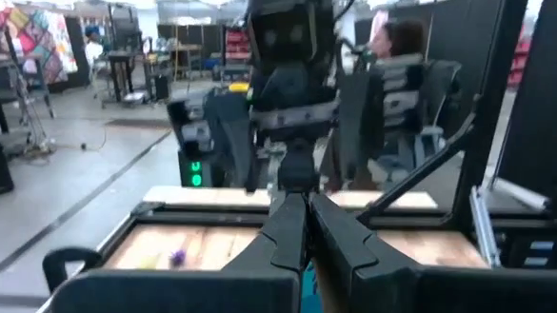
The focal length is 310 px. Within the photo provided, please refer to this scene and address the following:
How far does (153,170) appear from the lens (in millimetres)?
3268

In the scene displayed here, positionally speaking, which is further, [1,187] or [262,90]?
[1,187]

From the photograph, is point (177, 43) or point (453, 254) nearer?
point (453, 254)

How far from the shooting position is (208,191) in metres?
0.847

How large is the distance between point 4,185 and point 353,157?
3628mm

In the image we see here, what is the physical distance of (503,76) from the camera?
55.7cm

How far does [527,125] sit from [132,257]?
296.4 cm

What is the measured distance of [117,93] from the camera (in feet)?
18.274

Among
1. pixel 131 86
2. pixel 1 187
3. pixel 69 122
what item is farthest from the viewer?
pixel 131 86

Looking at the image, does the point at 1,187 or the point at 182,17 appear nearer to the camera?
the point at 1,187

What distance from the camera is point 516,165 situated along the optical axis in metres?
2.528

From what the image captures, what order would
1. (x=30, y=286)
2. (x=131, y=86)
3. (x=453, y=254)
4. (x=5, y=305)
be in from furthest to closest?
(x=131, y=86) > (x=30, y=286) > (x=5, y=305) > (x=453, y=254)

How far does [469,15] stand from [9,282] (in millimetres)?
4457

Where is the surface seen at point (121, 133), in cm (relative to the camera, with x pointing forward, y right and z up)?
(446.0, -227.7, 33.1)

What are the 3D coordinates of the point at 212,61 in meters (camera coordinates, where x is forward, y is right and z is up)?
(5.444, -1.160, 1.681)

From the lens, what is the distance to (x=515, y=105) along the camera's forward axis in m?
2.532

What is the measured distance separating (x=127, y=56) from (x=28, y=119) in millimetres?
1825

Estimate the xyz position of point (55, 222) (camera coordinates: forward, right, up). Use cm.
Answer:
(233.9, -170.2, -50.2)

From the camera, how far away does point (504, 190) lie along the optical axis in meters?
2.630

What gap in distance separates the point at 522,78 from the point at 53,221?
387.5 centimetres

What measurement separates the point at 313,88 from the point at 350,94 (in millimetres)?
39

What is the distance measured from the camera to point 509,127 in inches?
102.12

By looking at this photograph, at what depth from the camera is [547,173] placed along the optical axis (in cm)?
229.2
